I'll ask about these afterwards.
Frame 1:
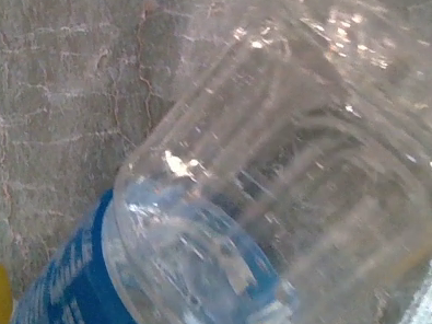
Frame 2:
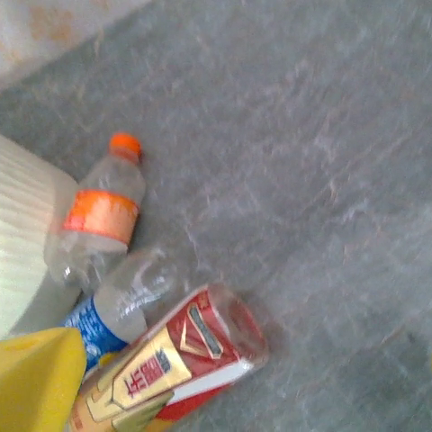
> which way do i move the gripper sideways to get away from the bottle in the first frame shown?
Left.
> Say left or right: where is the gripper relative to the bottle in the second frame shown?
Right.
